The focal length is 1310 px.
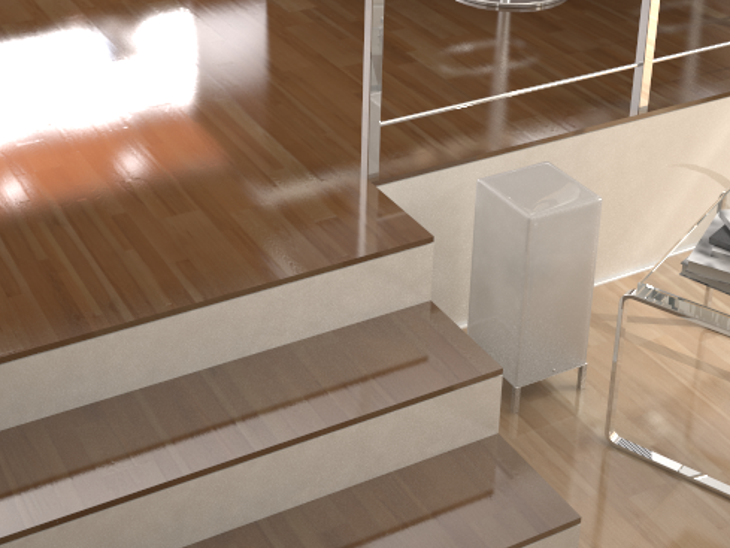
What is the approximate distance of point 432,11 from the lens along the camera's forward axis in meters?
3.71

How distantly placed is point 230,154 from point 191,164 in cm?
10

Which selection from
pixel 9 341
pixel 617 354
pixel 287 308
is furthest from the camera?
pixel 617 354

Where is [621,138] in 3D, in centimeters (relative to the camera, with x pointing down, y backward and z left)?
(-33, -318, -62)

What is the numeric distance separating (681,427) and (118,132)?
1.39 meters

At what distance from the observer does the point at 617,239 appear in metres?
3.34

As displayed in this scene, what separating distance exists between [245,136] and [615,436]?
1.03m

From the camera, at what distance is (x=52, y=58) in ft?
11.0

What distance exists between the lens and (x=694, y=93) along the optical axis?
3.28 meters

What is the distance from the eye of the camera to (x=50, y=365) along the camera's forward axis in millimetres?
2346

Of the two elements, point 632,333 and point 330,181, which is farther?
point 632,333

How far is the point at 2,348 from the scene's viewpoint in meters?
2.31

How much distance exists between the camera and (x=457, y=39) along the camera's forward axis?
3.54 m

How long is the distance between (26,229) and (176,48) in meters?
0.96

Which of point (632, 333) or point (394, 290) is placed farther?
point (632, 333)

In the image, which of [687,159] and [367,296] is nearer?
[367,296]

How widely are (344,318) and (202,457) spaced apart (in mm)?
461

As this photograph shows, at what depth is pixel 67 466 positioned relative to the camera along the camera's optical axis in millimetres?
2294

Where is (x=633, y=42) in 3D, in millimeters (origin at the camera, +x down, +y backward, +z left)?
(-624, -3552, -731)

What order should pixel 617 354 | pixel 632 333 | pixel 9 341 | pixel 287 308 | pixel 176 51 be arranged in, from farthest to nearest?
pixel 176 51
pixel 632 333
pixel 617 354
pixel 287 308
pixel 9 341

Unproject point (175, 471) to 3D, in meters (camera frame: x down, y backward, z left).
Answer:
(0.33, -2.30, 0.32)

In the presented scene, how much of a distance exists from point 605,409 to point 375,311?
1.99 feet

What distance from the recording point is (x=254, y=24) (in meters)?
3.59
